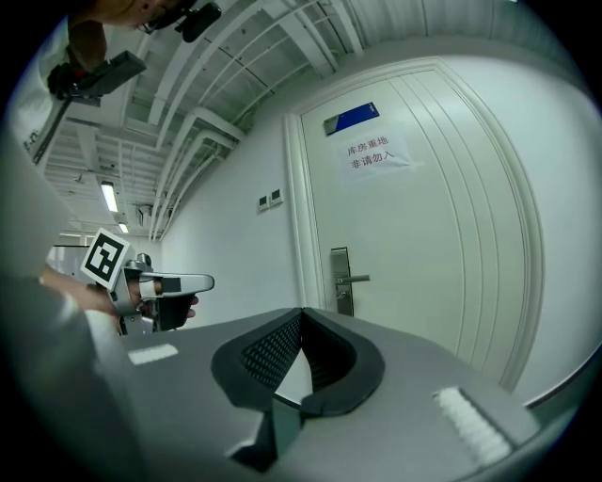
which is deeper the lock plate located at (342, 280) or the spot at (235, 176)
spot at (235, 176)
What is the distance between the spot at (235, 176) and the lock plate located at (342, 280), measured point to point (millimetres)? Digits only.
1123
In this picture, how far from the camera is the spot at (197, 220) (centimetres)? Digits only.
151.0
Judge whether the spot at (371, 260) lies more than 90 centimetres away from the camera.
No
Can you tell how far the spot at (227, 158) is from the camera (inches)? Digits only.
46.9
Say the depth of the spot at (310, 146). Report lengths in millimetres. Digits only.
674
